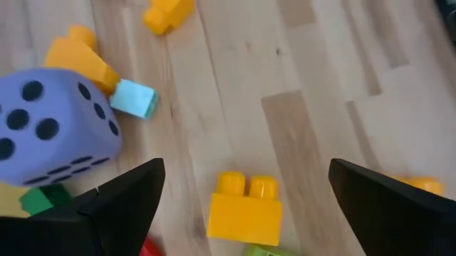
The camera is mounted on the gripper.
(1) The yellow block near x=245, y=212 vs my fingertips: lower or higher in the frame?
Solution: lower
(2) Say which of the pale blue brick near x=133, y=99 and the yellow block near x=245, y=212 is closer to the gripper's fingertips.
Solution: yellow block
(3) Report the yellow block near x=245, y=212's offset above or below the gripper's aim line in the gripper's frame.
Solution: 8.1 cm down
